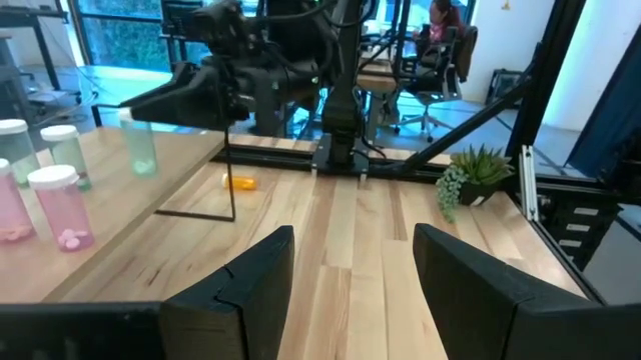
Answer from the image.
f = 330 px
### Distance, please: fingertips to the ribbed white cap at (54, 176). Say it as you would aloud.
twenty-four centimetres

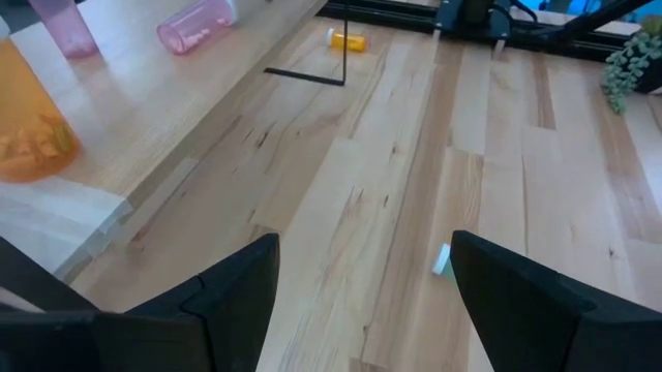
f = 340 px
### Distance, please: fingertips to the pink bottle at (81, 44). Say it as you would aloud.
twenty-five centimetres

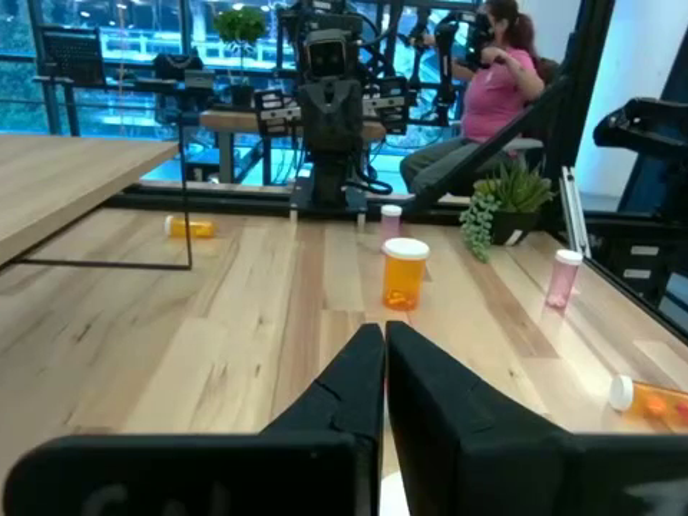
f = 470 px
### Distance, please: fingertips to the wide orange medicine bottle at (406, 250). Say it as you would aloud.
thirty-seven centimetres

